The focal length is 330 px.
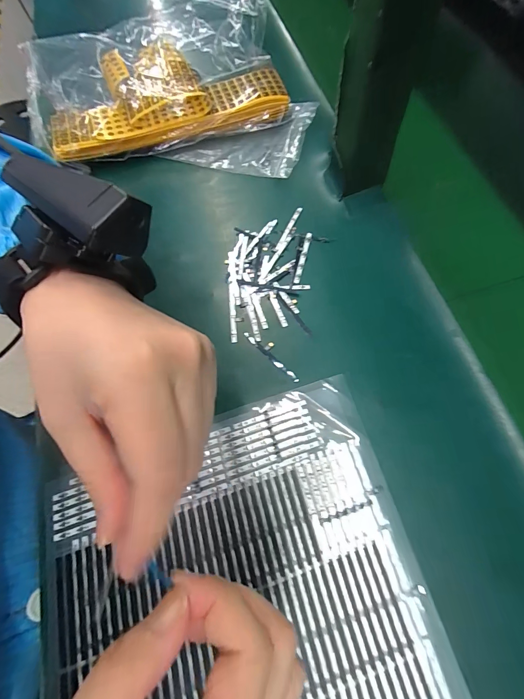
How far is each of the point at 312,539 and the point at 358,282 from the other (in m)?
0.21

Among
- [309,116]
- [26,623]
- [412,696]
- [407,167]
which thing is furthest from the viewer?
[309,116]

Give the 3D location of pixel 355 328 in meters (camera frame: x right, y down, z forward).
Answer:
(0.086, -0.022, 0.288)

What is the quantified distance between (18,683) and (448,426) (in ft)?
1.06

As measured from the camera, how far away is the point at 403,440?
0.26 meters

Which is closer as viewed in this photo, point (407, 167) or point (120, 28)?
point (407, 167)

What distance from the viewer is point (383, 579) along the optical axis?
0.23 meters

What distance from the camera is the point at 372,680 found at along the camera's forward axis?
22.2cm

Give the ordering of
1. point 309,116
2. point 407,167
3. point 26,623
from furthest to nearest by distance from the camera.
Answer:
point 309,116
point 407,167
point 26,623

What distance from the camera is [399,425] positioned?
261 mm

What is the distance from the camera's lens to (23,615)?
10.14 inches

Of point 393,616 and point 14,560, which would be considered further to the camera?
point 14,560

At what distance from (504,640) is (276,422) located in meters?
0.20

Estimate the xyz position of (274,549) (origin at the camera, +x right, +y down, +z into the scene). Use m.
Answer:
(0.012, 0.135, 0.250)

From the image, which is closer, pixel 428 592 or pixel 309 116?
pixel 428 592

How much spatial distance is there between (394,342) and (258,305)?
0.13 meters

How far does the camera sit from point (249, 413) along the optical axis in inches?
10.97

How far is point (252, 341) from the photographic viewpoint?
0.30m

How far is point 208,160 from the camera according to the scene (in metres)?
0.37

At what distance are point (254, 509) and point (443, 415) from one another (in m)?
0.16

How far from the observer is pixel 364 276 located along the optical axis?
0.30m

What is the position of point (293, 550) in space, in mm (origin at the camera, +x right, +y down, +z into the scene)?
(25, 136, 248)

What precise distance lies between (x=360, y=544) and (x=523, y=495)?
4.88 inches
